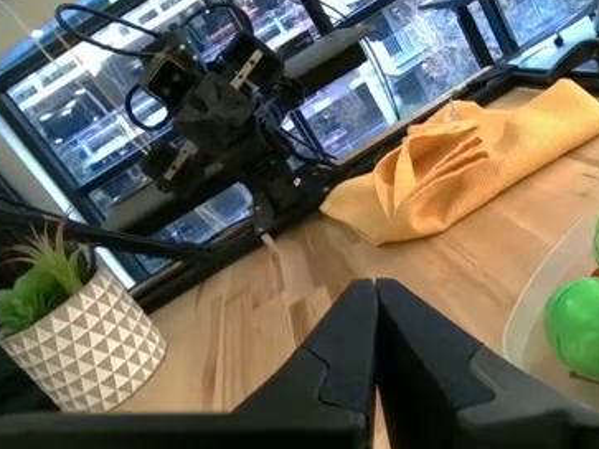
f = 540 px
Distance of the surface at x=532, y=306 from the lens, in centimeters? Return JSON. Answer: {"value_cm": 30.2}
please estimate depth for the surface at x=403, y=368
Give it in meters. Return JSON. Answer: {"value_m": 0.079}
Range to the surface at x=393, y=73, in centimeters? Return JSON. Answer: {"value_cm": 382.0}
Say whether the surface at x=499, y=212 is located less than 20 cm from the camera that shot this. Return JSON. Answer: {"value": false}
